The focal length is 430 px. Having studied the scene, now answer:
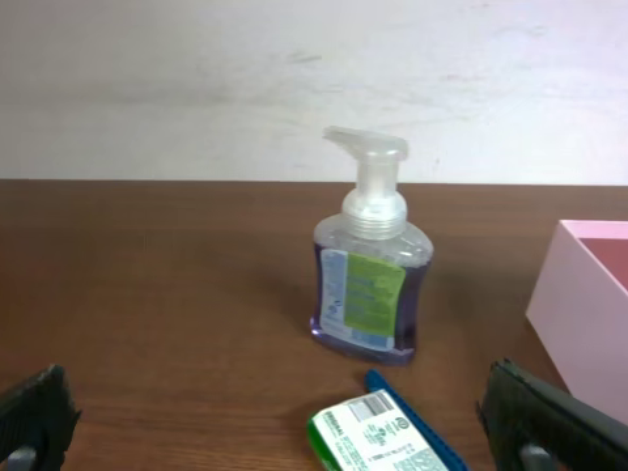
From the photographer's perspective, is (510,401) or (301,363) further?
(301,363)

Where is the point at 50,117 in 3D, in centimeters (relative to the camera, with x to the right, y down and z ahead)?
(-39.0, -17.5, 59.6)

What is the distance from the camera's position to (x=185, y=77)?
564 mm

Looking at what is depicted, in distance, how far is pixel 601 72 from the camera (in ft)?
1.797

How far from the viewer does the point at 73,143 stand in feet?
2.019

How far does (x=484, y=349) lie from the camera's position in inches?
13.33

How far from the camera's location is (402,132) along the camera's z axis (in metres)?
0.592

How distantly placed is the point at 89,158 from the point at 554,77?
0.654m

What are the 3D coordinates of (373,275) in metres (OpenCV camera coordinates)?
(0.039, 0.026, 0.286)

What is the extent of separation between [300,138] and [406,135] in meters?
0.146

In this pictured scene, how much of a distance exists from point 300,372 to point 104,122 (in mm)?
490

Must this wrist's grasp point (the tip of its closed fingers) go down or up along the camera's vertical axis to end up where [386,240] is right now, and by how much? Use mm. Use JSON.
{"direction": "up", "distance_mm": 31}

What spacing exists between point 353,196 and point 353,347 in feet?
0.391

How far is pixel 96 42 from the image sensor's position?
21.40 inches

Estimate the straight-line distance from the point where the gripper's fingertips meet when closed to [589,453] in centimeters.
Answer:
5.7

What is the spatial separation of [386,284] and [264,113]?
378mm

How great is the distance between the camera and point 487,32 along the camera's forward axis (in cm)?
52.8

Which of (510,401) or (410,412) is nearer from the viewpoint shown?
(510,401)

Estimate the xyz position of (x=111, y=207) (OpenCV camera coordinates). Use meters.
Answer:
(-0.275, -0.038, 0.556)

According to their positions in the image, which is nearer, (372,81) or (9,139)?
(372,81)

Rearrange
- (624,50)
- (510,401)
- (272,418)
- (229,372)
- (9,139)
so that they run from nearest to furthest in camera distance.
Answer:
1. (510,401)
2. (272,418)
3. (229,372)
4. (624,50)
5. (9,139)

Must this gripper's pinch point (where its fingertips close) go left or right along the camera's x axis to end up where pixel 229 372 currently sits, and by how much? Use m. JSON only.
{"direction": "left", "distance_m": 0.055}

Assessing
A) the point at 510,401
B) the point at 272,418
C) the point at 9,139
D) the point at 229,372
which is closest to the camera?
the point at 510,401

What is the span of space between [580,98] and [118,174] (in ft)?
2.138

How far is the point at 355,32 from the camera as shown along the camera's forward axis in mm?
531

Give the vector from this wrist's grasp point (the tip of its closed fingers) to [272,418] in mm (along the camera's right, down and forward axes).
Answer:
(-19, 87, 184)

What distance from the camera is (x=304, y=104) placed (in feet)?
1.891
